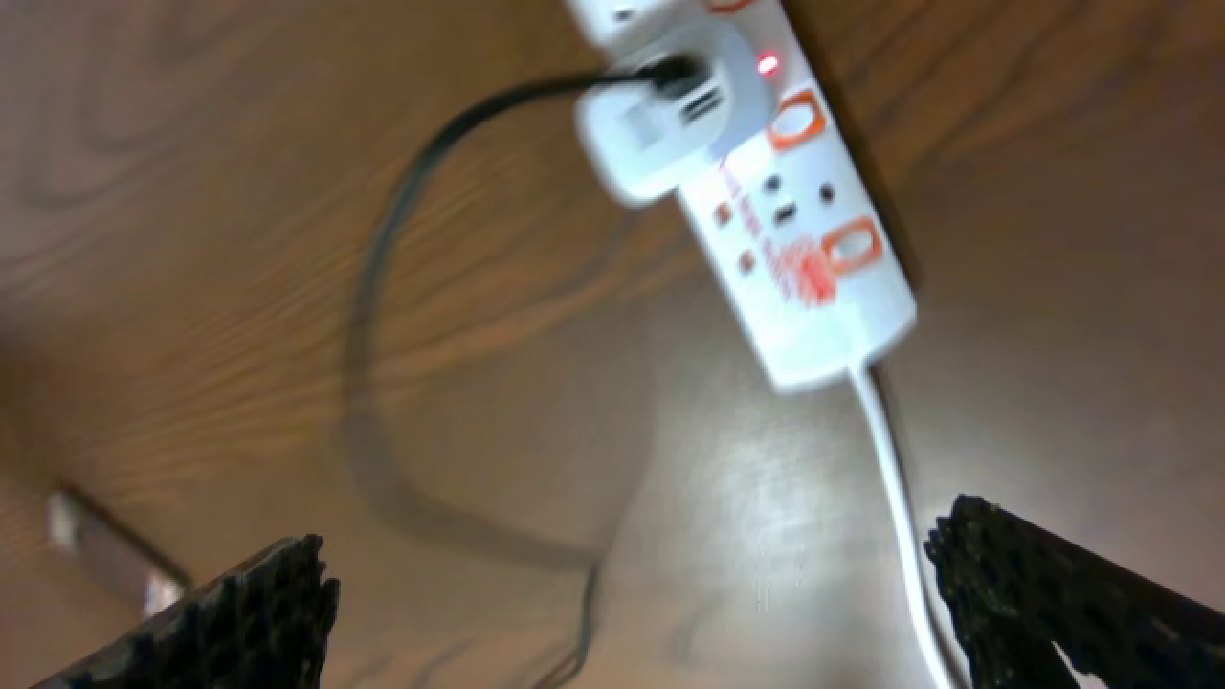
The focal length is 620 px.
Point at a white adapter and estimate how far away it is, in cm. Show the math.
Pixel: (657, 134)
Edges: (592, 158), (754, 56)
Size in the image = sqrt((754 - 592)^2 + (158 - 56)^2) = 191 px
True size: about 6.7 cm
Depth = focal length * true size / size in the image = 620 * 6.7 / 191 = 21.7 cm
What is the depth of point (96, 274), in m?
0.45
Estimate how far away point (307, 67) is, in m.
0.33
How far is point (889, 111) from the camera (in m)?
0.25
